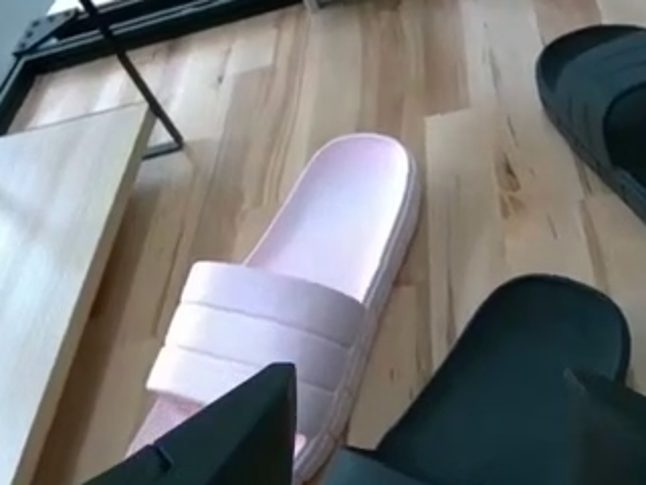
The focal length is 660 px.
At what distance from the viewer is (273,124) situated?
0.529 m

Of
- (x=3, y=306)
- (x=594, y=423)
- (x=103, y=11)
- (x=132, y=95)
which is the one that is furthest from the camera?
(x=103, y=11)

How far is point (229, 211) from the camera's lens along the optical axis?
47.9 centimetres

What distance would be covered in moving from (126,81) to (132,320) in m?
0.299

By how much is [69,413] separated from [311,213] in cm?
19.2

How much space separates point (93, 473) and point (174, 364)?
98 mm

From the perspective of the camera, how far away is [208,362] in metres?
0.322

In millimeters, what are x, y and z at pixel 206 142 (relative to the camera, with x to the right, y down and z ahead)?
(-92, -79, 543)

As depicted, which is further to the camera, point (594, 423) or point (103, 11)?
point (103, 11)

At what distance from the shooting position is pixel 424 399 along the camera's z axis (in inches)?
11.60

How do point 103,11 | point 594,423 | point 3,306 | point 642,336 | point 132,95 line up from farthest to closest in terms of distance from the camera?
point 103,11 > point 132,95 > point 3,306 > point 642,336 > point 594,423

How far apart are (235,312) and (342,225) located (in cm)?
9.7

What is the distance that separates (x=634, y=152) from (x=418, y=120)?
0.167 m

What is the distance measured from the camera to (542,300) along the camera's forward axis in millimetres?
301

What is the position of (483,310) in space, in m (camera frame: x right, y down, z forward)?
(0.078, 0.033, 0.311)

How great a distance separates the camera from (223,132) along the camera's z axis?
0.544 m

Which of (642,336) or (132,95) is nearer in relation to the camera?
(642,336)

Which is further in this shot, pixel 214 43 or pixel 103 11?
pixel 103 11

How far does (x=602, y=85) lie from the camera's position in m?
0.344

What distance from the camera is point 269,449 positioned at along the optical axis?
0.286 ft

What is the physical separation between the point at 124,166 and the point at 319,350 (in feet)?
0.780

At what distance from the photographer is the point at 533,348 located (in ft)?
0.950

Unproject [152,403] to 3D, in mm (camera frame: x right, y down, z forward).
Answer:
(-100, 95, 389)
